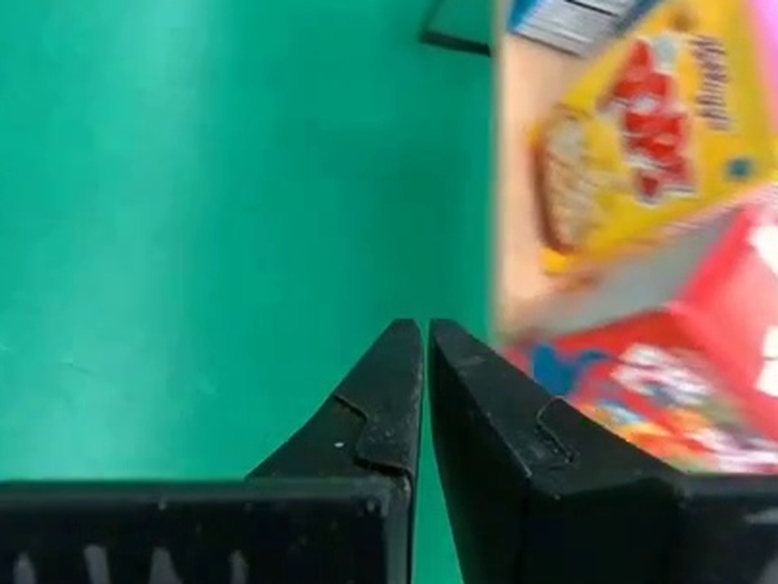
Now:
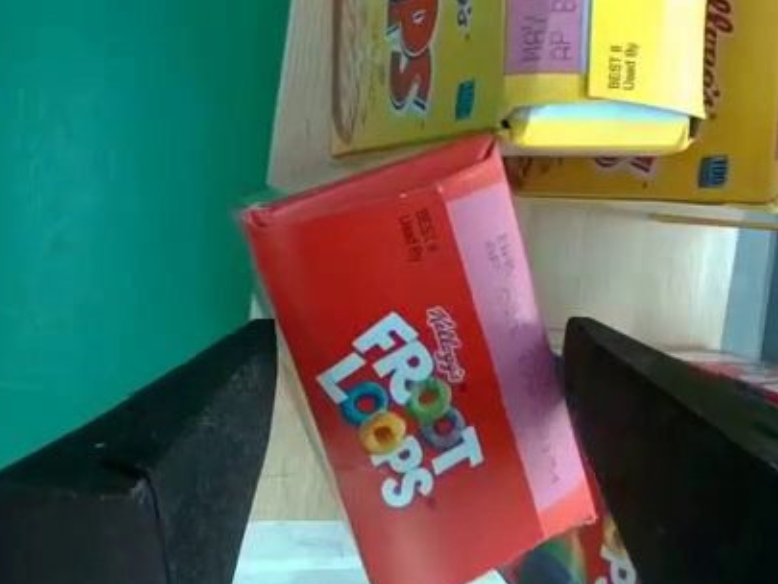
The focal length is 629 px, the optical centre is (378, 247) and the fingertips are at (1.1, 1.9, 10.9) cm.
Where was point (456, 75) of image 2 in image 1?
[722, 160]
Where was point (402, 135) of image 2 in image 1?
[661, 218]
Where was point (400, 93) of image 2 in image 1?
[652, 192]
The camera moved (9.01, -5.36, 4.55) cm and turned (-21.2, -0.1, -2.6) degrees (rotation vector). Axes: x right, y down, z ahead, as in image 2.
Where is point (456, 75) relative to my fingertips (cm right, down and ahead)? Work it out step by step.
Same point in image 1: (722, 160)
Lens distortion: small
Without the rotation = (722, 160) rotated by (21.2, 0.1, 2.6) degrees = (777, -84)
Shift in x = 777 - 456 = 321 px
Pixels from centre = 777 - 378 = 399 px
Depth = (focal length * move right - pixels from centre * move ahead) / shift = (629 * 9.01 - 399 * 4.55) / 321 = (5667.29 - 1815.45) / 321 = 3851.84 / 321 = 12.0 cm
Right of the camera = (x - centre x) * depth / focal length = (456 - 378) * 12.0 / 629 = 1.5 cm
Down from the camera = (y - centre y) * depth / focal length = (75 - 247) * 12.0 / 629 = -3.3 cm
Offset = (right, down, depth) - fingertips = (1.5, -3.3, 12.0) - (1.1, 1.9, 10.9) = (0.4, -5.2, 1.1) cm
Between the fingers? no
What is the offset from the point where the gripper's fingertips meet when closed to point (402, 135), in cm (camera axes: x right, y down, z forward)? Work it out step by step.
Same point in image 1: (661, 218)
Lens distortion: small
Without the rotation = (661, 218) rotated by (21.2, 0.1, 2.6) degrees = (694, -16)
Shift in x = 694 - 402 = 292 px
Pixels from centre = 694 - 378 = 316 px
Depth = (focal length * move right - pixels from centre * move ahead) / shift = (629 * 9.01 - 316 * 4.55) / 292 = (5667.29 - 1437.8) / 292 = 4229.49 / 292 = 14.5 cm
Right of the camera = (x - centre x) * depth / focal length = (402 - 378) * 14.5 / 629 = 0.6 cm
Down from the camera = (y - centre y) * depth / focal length = (135 - 247) * 14.5 / 629 = -2.6 cm
Offset = (right, down, depth) - fingertips = (0.6, -2.6, 14.5) - (1.1, 1.9, 10.9) = (-0.5, -4.5, 3.6) cm
Between the fingers? no
